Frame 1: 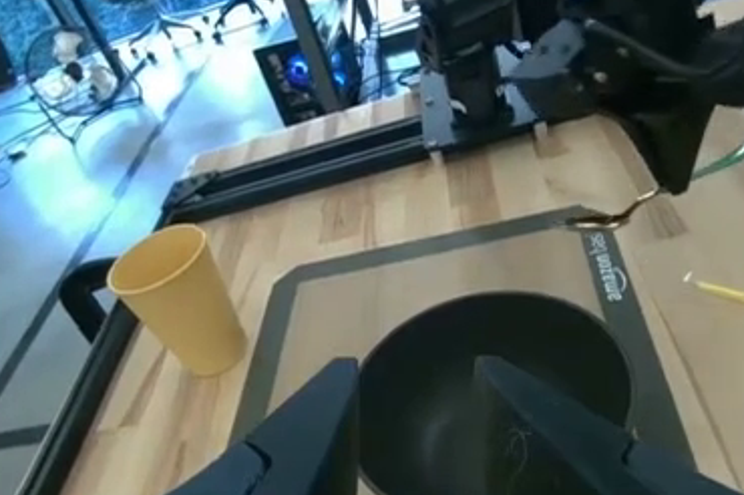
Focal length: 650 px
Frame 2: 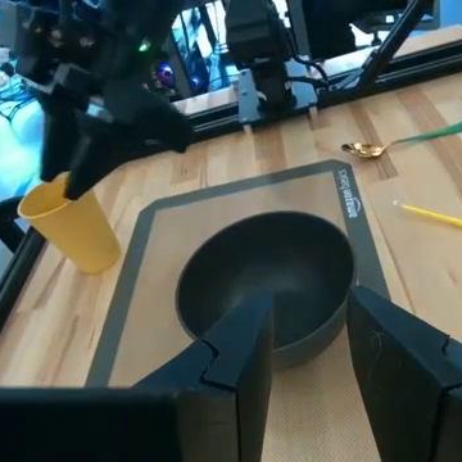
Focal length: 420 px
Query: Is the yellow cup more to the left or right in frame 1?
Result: left
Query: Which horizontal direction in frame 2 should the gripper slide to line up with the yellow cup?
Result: left
